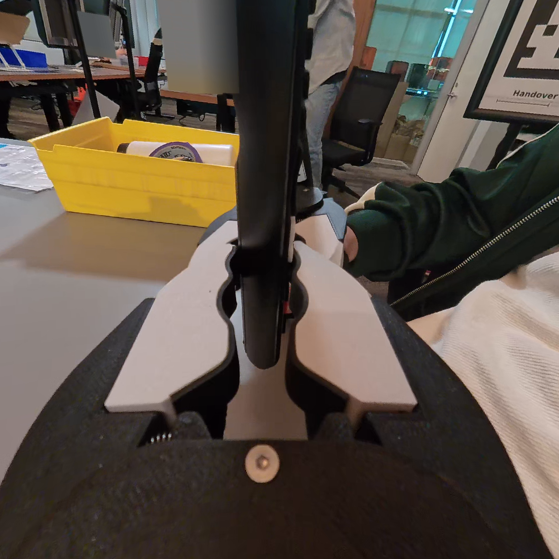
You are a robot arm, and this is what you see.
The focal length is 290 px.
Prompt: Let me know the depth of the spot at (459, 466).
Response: 0.056m.

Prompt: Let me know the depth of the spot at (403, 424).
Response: 0.062m.

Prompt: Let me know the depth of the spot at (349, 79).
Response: 2.346m.

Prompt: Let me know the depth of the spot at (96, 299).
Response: 0.290m.

